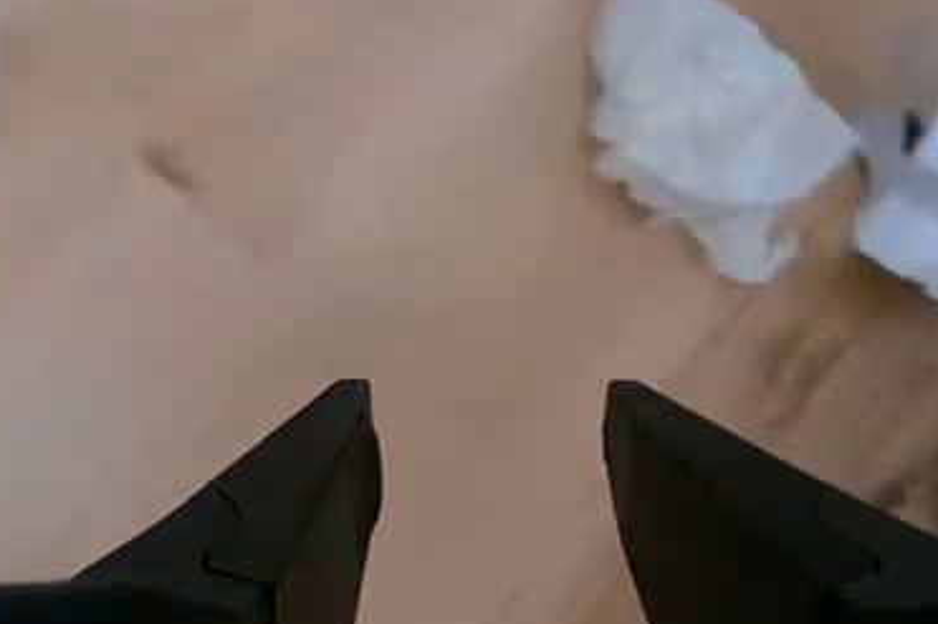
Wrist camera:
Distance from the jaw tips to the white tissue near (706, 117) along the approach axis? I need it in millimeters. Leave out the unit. 105
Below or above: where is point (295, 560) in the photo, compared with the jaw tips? below
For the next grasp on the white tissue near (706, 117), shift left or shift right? right
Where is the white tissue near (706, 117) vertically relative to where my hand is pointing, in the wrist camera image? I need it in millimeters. up by 24
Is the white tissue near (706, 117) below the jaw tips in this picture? no
